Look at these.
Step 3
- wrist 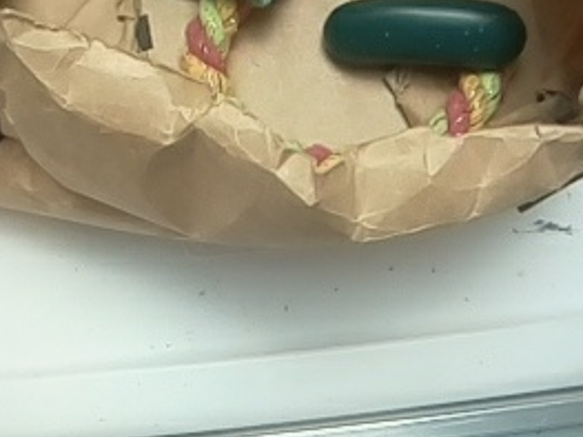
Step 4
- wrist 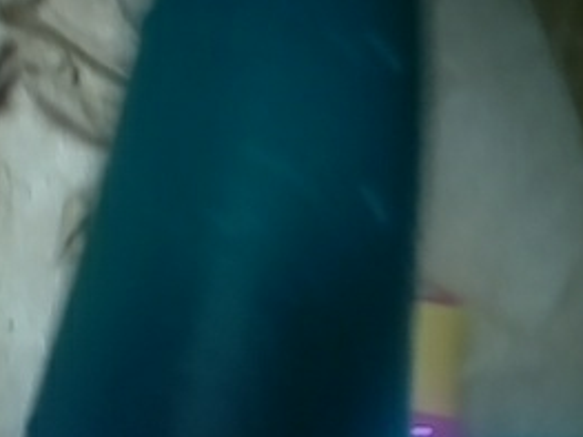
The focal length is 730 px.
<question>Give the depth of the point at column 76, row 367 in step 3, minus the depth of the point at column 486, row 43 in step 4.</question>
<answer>20.3 cm.</answer>
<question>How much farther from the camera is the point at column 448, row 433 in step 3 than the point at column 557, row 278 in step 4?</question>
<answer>22.1 cm.</answer>
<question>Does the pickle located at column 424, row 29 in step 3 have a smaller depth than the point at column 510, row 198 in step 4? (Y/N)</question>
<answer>N.</answer>
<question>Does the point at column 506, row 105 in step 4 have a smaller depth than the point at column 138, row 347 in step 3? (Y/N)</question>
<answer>Y.</answer>
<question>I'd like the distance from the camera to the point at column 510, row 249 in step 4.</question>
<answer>8.3 cm.</answer>
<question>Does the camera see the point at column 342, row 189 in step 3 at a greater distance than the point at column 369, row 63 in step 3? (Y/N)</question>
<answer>N.</answer>
